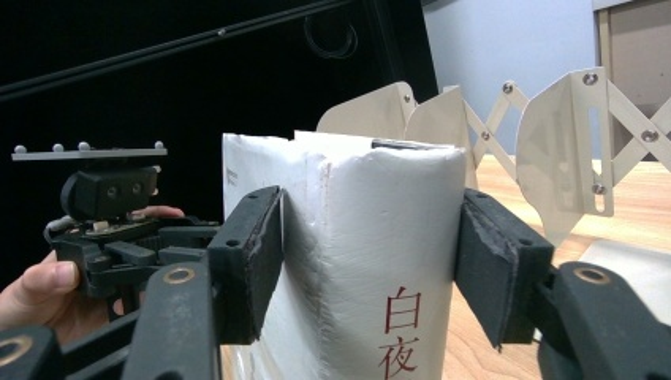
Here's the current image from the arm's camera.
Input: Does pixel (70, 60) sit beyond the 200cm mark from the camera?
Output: nope
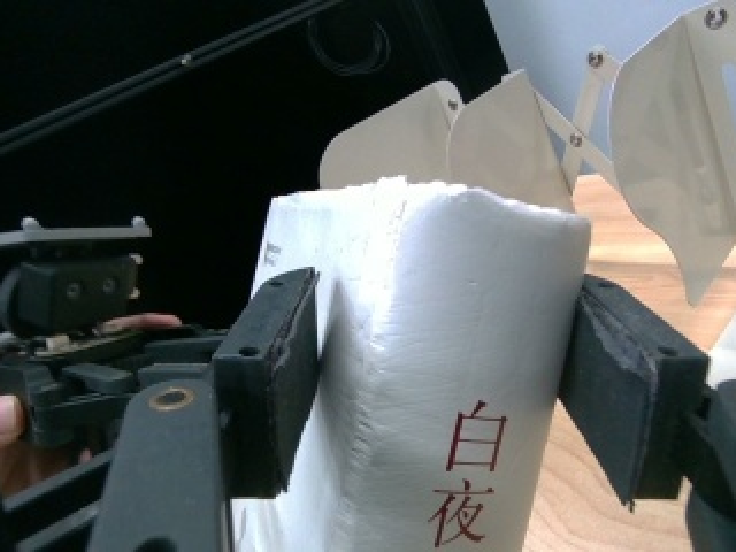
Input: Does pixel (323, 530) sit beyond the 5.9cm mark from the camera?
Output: yep
